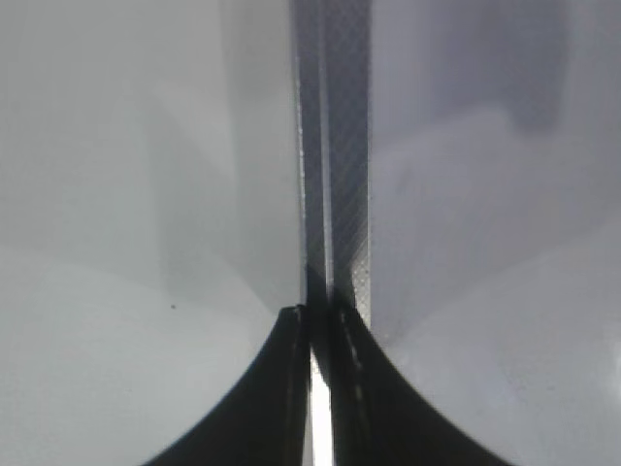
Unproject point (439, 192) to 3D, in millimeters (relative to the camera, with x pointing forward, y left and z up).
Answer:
(127, -34, 6)

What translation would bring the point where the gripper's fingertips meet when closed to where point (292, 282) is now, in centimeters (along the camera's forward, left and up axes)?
(1.2, 0.8, 1.7)

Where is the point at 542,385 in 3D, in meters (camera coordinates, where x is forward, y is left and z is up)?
(0.145, -0.070, -0.051)

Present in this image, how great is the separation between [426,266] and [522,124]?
0.044 meters

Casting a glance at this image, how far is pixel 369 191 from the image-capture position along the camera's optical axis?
12.0 centimetres

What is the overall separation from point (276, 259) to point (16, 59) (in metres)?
0.079

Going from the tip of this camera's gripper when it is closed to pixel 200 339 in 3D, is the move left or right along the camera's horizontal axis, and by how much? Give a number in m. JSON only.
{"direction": "left", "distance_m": 0.034}

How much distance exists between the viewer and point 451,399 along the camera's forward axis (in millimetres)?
145

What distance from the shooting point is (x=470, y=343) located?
0.459 feet

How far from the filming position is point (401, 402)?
77 millimetres

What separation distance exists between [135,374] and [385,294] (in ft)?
0.244

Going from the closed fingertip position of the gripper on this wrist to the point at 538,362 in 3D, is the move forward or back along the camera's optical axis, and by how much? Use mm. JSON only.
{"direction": "forward", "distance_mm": 23}

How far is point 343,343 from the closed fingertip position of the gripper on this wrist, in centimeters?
2.5

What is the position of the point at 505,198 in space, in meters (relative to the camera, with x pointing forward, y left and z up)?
(0.129, -0.052, 0.005)

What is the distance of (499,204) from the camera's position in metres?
0.129

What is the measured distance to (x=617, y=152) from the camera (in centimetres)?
12.7

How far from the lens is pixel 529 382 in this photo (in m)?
0.145

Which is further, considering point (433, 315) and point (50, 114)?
point (433, 315)

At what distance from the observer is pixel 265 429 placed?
0.069m

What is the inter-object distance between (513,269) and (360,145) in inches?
2.28

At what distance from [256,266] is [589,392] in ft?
0.357

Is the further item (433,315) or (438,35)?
(433,315)

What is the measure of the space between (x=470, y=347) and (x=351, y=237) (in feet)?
0.172

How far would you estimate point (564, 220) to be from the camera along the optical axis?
131 mm
